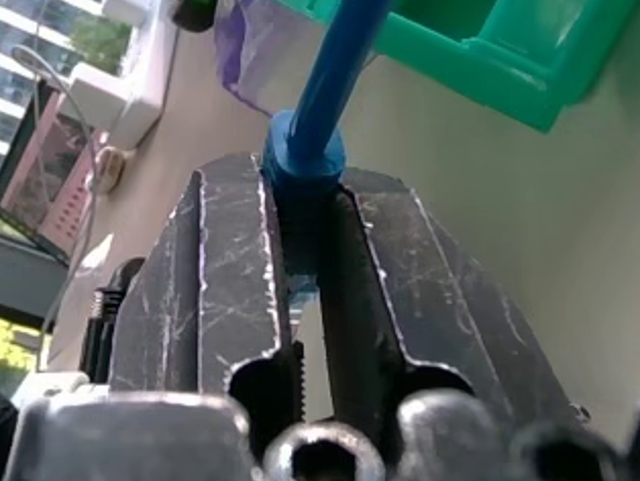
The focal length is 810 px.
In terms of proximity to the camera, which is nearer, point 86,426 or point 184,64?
point 86,426

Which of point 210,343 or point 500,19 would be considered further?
point 500,19

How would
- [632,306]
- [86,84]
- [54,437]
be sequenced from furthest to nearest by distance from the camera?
1. [86,84]
2. [632,306]
3. [54,437]

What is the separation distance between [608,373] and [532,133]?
80 mm

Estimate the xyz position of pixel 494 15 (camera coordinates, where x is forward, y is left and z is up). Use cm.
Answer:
(20.2, -4.3, 5.6)

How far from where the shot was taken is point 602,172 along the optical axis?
0.220m

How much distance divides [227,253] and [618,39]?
0.623 ft

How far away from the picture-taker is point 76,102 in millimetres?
643

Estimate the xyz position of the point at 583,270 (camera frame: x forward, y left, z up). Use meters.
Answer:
(0.215, -0.066, -0.007)

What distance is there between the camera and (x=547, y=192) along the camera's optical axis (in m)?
0.234

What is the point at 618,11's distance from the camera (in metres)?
0.208

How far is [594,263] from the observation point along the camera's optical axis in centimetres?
21.2

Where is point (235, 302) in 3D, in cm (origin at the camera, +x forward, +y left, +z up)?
(6.9, 0.7, -0.5)

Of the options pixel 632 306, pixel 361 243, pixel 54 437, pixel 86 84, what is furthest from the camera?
pixel 86 84

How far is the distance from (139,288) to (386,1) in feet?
0.113

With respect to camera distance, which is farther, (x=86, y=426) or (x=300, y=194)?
(x=300, y=194)

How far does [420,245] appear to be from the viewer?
0.079 metres

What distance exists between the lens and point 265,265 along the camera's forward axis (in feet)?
0.240

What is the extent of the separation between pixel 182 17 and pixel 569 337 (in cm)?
42.7

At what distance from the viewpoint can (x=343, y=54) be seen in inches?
2.98

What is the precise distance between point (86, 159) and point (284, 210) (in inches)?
32.05

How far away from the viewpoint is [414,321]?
0.229ft

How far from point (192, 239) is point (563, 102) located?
0.157 metres
